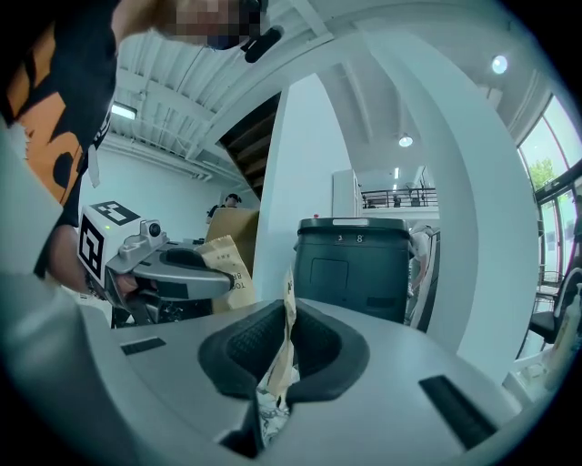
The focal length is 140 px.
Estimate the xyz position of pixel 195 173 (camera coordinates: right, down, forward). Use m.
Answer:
(-2.491, -1.535, 3.069)

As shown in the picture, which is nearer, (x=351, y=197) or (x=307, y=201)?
(x=307, y=201)

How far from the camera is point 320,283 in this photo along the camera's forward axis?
0.565 m

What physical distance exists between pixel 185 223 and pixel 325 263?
12.754ft

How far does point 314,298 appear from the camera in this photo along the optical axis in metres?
0.564

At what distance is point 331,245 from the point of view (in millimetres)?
573

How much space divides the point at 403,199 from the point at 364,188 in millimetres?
1421

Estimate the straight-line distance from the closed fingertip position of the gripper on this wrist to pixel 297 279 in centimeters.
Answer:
55.1

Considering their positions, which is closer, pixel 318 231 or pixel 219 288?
pixel 219 288

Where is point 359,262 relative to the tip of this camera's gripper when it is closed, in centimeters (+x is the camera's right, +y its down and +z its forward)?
(28.7, 7.3, 39.9)

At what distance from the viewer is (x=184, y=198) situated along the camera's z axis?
308.2 cm

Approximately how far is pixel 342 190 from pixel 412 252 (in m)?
1.169

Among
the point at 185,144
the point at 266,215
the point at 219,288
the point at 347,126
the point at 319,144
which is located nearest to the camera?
the point at 219,288

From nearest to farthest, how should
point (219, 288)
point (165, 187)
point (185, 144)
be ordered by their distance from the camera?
point (219, 288), point (185, 144), point (165, 187)

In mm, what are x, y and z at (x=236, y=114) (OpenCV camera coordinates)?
(-671, -1487, 1364)

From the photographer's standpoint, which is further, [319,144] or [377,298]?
[319,144]

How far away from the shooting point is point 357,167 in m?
4.333

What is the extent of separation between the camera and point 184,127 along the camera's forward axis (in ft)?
5.856

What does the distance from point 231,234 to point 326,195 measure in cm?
105.1

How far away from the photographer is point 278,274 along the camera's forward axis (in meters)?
0.818

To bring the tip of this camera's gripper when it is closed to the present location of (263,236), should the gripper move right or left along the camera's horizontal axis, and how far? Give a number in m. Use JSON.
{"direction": "left", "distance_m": 0.145}

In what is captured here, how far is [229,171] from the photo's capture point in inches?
125.10

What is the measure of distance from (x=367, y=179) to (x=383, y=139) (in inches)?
59.82

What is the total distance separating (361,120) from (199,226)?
17.166 feet

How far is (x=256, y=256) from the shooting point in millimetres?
776

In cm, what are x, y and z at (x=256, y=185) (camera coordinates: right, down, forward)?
(-67.7, -94.7, 270.4)

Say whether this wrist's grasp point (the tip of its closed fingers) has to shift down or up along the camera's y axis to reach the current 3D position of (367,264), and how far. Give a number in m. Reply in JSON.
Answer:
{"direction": "down", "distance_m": 0.079}
